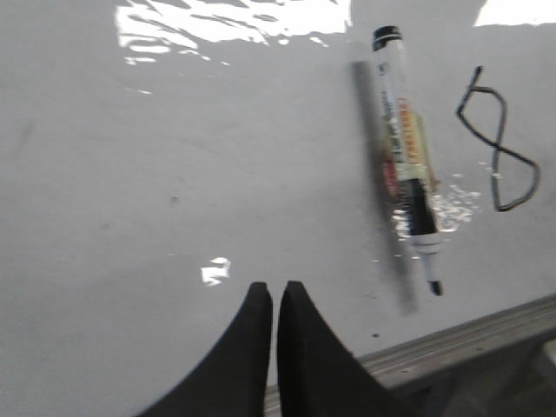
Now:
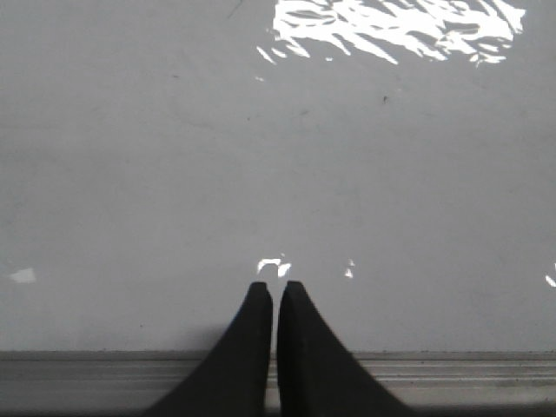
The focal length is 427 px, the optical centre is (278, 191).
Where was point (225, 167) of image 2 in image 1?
[36, 288]
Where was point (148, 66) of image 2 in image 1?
out of view
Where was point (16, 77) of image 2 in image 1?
out of view
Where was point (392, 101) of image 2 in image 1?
[179, 197]
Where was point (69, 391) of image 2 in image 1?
out of view
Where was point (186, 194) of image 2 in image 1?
[2, 321]
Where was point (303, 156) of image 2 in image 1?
[110, 261]
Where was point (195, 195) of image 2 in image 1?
[12, 320]
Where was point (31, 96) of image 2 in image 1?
out of view
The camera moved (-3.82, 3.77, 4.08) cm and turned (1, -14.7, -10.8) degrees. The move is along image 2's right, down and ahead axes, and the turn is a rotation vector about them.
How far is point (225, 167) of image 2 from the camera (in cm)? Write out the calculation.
Match in image 1: (36, 288)
Lens distortion: small
With the camera's turn undone = (36, 288) rotated by (-1, 14.7, 10.8) degrees = (151, 253)
Parallax in y = 253 - 167 = 86 px
Pixels from centre = 253 - 191 = 62 px
Depth = (focal length * move down - pixels from centre * move ahead) / parallax = (427 * 3.77 - 62 * 4.08) / 86 = (1609.79 - 252.96) / 86 = 1356.83 / 86 = 15.8 cm
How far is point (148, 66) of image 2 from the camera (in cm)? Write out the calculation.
Match in image 1: out of view, so can't triangulate
Estimated depth: about 16.0 cm
